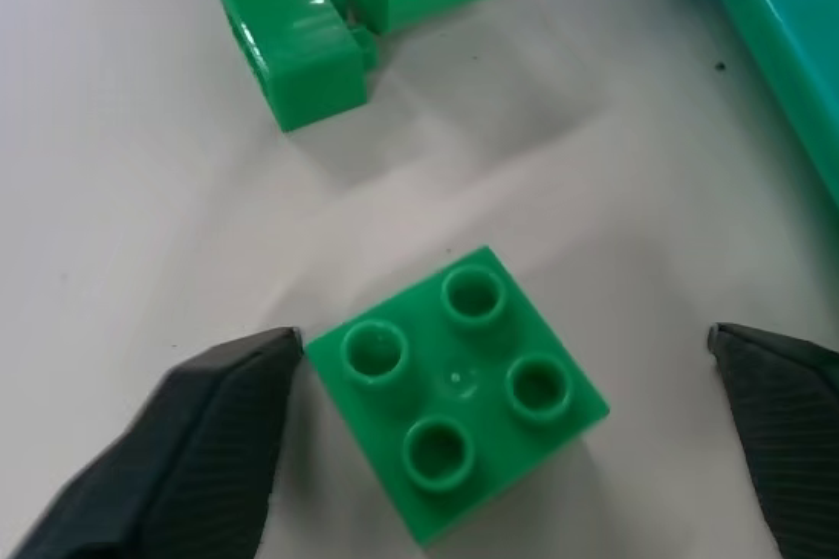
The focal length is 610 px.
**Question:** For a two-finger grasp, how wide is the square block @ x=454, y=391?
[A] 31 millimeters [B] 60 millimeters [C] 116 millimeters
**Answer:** A

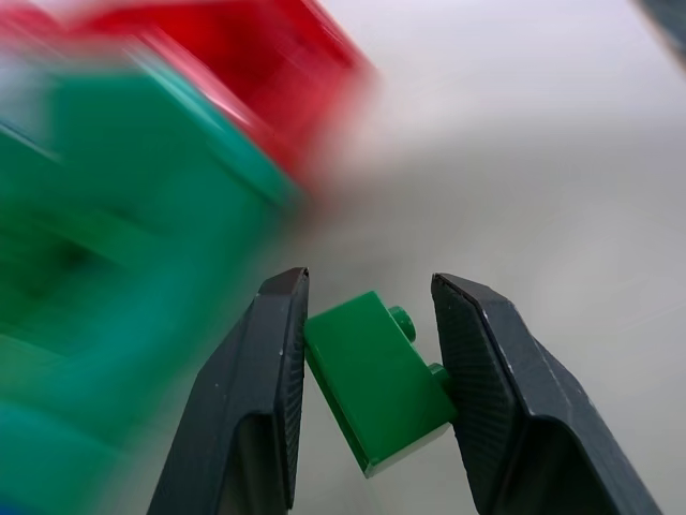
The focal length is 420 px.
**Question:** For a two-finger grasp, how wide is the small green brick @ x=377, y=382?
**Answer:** 22 millimeters.

